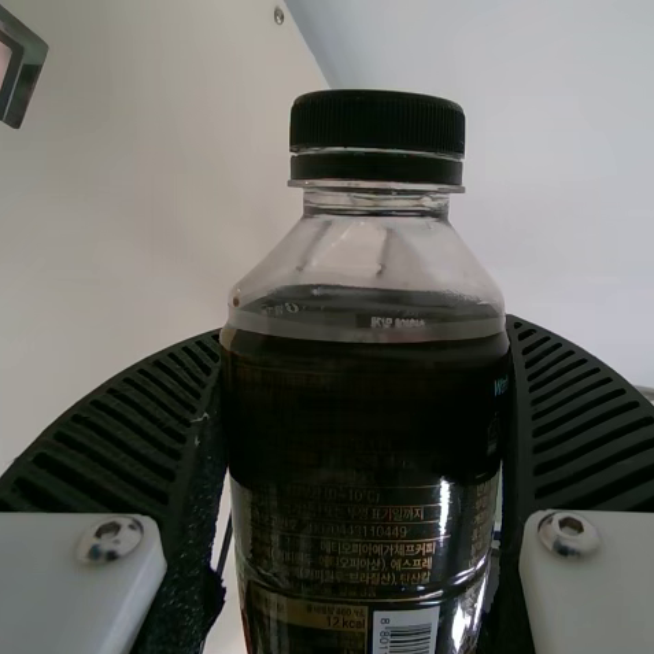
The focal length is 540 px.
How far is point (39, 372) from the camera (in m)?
0.318
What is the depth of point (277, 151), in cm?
52.6
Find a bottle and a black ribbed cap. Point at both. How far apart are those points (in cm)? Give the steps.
Bottle: pixel (365, 339), depth ≈ 9.4 cm
Black ribbed cap: pixel (420, 124), depth ≈ 10.2 cm
Gap across the image ≈ 4.2 cm
Depth gap = 10.2 − 9.4 = 0.8 cm
Distance = √(gap across the image² + depth gap²) = √(4.2² + 0.8²) = 4.3 cm
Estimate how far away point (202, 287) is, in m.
0.455
